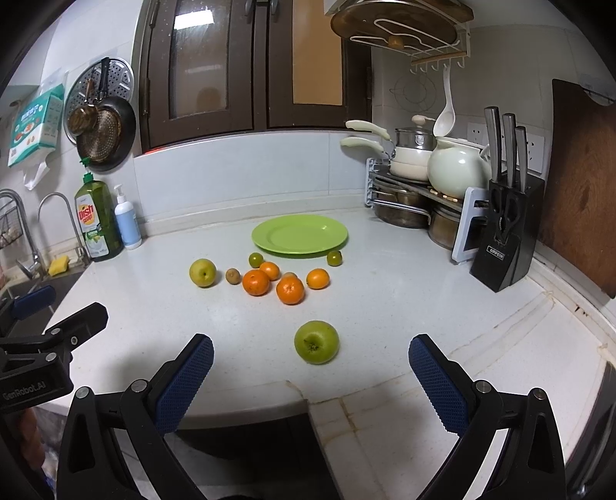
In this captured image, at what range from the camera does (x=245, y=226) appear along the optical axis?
0.64 m

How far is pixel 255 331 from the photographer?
306 mm

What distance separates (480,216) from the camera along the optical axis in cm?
40.2

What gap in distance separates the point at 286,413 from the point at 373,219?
0.59 meters

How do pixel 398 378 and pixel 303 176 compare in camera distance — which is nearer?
pixel 398 378

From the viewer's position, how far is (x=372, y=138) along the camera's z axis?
67.9 cm

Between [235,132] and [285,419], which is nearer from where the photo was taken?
[285,419]

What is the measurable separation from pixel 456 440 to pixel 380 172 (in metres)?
0.69

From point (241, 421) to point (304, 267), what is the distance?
296mm

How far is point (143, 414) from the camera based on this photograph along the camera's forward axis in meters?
0.05

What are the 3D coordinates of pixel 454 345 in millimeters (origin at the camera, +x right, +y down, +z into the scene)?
(195, 112, 268)

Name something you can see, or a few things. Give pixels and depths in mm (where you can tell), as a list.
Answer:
- green apple (316, 342): 244 mm
- pale teapot (456, 169): 390 mm
- green plate (299, 235): 566 mm
- wooden board (581, 180)
- yellow-green pear (202, 272): 371 mm
- black knife block (506, 238): 323 mm

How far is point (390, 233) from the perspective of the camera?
586 millimetres

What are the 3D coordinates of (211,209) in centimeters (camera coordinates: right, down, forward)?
(-29.5, -16.4, 64.6)

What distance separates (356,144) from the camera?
629 mm

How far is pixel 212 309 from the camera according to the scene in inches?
13.50

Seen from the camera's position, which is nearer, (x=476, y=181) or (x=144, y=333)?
(x=144, y=333)

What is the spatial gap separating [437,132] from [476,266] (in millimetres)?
355
